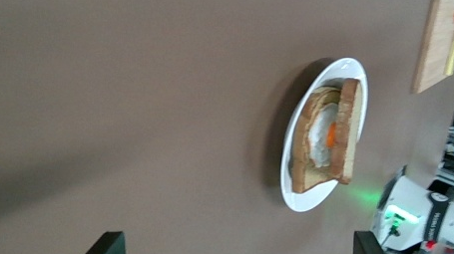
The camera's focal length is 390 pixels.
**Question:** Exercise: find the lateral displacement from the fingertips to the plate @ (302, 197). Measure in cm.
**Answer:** right: 6.1

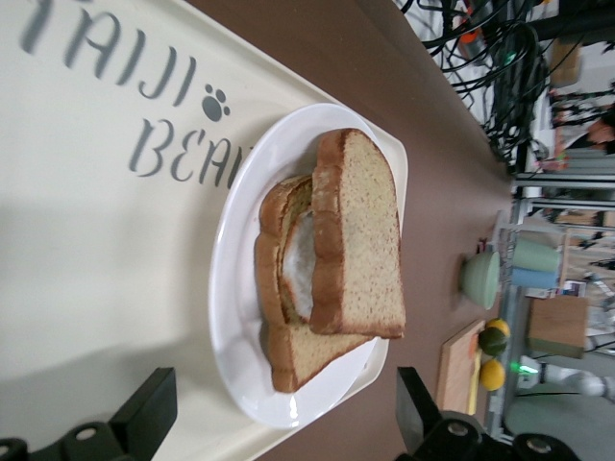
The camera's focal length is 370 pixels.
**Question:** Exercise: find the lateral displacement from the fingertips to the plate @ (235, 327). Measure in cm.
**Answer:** left: 3.3

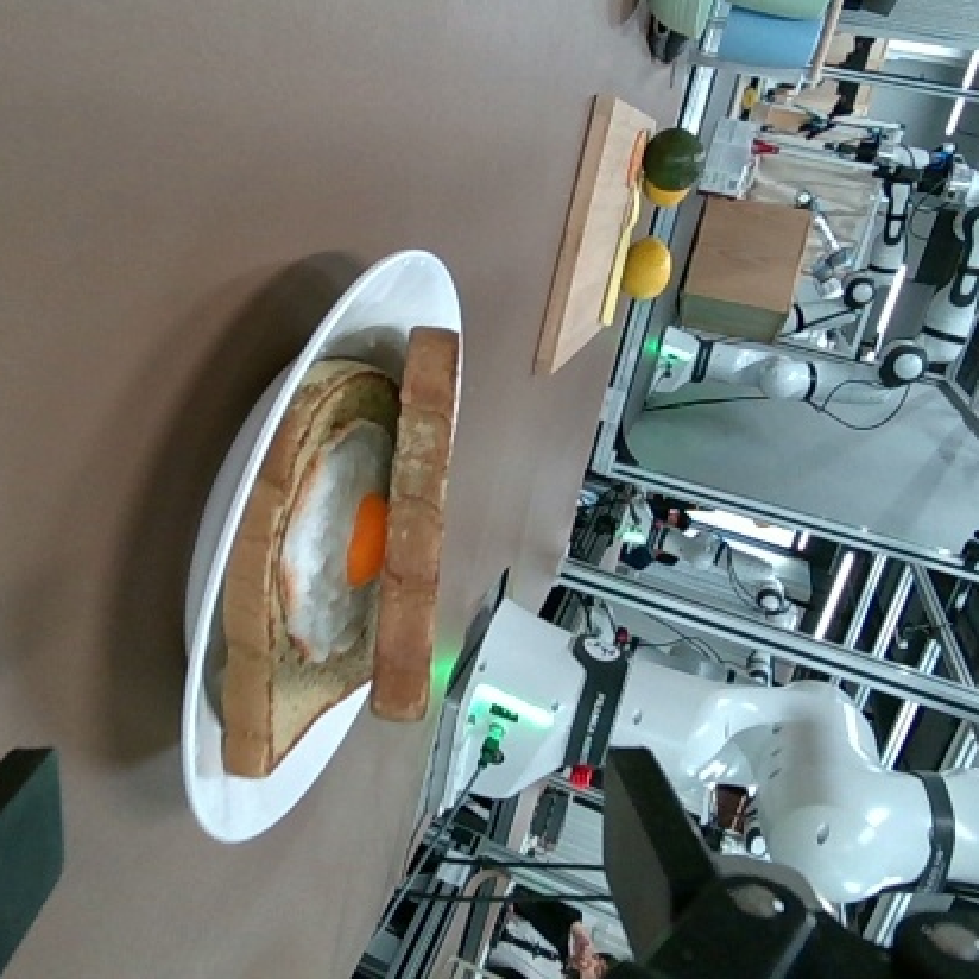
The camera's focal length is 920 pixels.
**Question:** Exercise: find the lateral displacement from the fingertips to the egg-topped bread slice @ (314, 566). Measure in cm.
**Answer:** left: 1.6

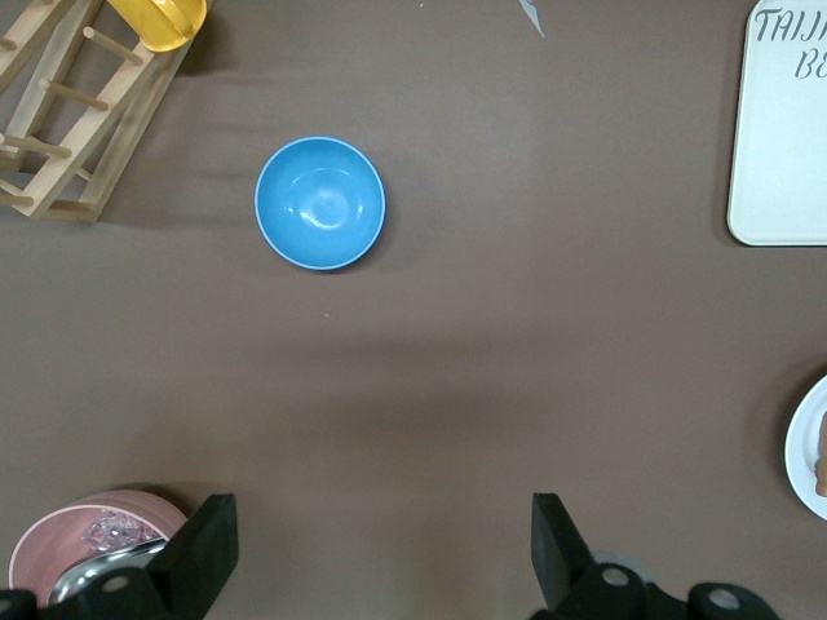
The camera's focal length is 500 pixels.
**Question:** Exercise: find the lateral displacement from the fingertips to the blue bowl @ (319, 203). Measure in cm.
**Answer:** left: 9.8

